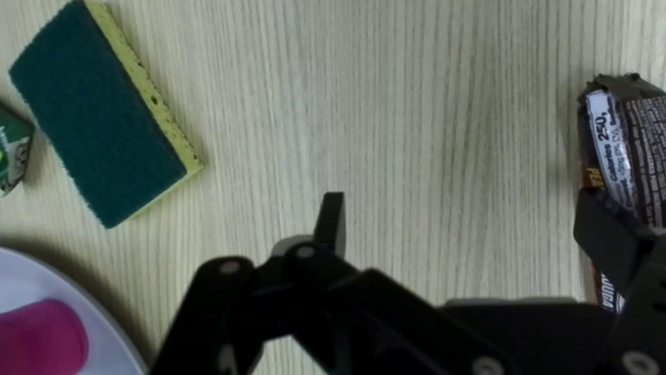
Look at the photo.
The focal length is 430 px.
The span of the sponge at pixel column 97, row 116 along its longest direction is 4 inches.
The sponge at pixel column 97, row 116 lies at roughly 9 inches from the camera.
